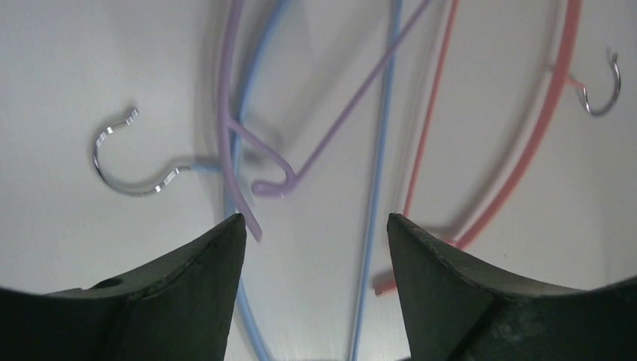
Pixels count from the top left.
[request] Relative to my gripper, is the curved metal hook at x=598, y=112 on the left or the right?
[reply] right
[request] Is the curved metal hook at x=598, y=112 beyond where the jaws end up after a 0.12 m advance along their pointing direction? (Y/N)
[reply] Y.
